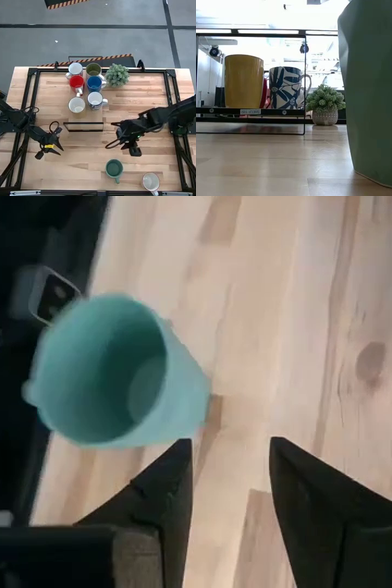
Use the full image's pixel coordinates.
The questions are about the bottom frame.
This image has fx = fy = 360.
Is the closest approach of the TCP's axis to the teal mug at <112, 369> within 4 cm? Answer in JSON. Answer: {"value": false}
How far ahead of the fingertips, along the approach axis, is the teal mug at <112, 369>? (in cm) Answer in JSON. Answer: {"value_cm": 15.7}
